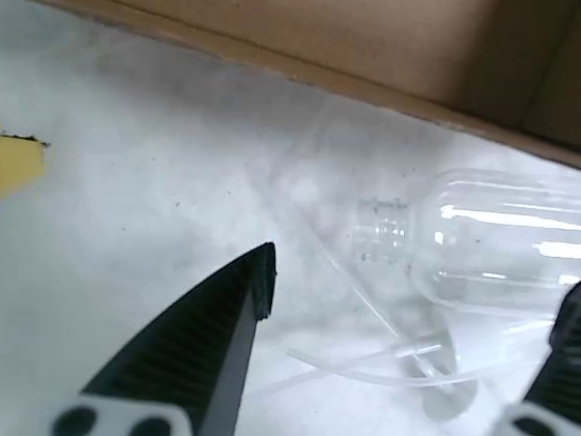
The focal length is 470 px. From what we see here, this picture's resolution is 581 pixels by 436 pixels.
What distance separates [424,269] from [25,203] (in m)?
0.141

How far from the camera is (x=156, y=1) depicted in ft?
0.476

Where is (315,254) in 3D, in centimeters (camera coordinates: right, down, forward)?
(0.9, 1.3, 16.5)

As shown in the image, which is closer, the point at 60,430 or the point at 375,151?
the point at 60,430

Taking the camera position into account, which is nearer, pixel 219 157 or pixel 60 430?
pixel 60 430

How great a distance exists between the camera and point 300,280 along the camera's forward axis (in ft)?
0.550

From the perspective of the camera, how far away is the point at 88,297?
0.575ft

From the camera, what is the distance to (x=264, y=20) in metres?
0.145

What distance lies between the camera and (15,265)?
17.4cm

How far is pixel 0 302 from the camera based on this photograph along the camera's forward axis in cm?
17.8

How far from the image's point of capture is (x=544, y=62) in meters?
0.142

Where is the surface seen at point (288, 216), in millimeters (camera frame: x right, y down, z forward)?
(-1, 0, 162)

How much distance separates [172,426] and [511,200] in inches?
5.03

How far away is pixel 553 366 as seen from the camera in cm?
8.9

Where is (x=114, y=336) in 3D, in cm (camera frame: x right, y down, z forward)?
(-6.6, 4.4, 17.8)

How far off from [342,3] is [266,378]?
0.134 meters

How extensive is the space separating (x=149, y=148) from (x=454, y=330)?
0.125 m

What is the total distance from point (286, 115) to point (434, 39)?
2.04 inches

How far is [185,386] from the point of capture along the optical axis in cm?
8.6

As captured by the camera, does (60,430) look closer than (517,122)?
Yes

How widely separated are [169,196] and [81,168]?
31 mm
